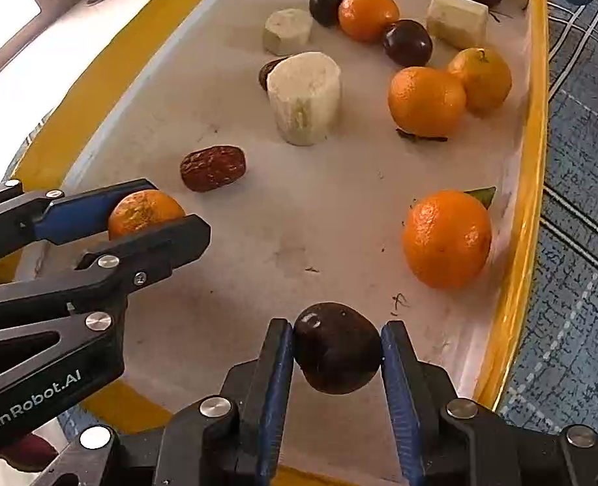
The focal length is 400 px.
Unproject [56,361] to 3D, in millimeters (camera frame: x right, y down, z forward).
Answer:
(-57, 28, 78)

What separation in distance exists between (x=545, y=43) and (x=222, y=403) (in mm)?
203

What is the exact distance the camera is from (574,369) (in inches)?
5.15

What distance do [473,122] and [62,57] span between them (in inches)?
94.19

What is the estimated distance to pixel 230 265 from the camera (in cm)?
17.6

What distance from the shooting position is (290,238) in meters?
0.18

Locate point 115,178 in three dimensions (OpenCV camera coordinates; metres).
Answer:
(-0.103, -0.035, 0.205)

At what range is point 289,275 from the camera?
17.0 centimetres

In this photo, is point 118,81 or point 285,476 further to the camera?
point 118,81

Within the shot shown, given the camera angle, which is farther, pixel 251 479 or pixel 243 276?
pixel 243 276

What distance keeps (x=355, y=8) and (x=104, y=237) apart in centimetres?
18.5

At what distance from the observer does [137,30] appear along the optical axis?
0.21 meters

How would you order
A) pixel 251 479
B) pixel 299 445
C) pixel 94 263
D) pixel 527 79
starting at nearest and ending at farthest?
pixel 251 479, pixel 94 263, pixel 299 445, pixel 527 79

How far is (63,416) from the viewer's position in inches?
6.48

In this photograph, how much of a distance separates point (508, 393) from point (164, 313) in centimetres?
15.0

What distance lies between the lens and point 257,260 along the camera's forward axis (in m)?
0.17

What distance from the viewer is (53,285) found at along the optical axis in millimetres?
98

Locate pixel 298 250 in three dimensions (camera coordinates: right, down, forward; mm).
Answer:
(0, 3, 173)

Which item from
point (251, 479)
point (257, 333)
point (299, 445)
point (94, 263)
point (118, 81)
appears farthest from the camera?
point (118, 81)

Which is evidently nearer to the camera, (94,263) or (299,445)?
(94,263)

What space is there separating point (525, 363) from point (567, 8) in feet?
0.84

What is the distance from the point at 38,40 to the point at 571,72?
297.4cm

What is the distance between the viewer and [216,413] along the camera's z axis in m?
0.08
